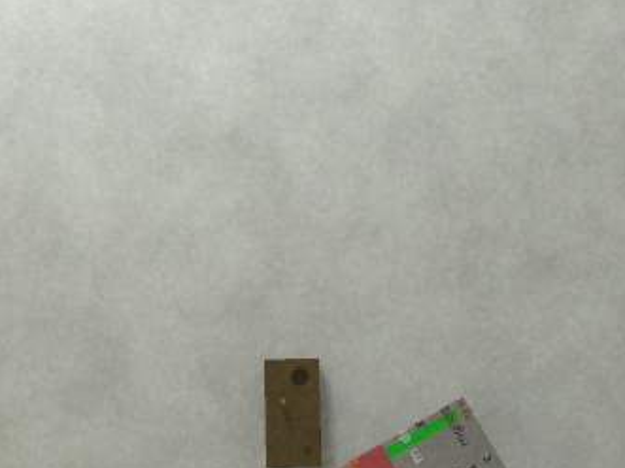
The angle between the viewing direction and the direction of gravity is 13 deg.
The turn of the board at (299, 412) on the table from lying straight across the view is 88 deg.
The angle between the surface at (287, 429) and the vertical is 90 deg.
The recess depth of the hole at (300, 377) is 0.007 m.
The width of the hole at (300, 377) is 0.014 m.
